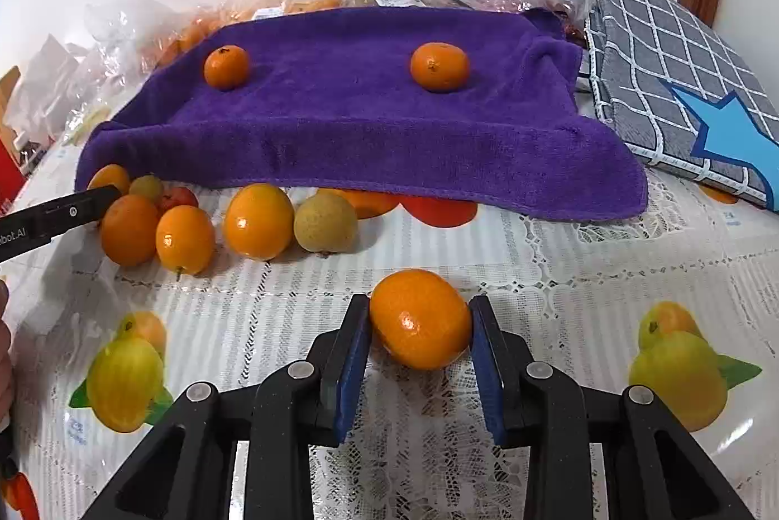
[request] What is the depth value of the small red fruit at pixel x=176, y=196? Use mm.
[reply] That's 153 millimeters.
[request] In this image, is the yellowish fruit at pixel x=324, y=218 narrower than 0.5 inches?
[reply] No.
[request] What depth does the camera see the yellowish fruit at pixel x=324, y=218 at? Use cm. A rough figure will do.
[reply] 14 centimeters from the camera.
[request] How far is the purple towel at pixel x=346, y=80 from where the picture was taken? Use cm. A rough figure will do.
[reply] 25 centimeters, roughly.
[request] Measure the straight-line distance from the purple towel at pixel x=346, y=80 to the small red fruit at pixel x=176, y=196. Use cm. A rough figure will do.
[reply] Looks like 15 centimeters.
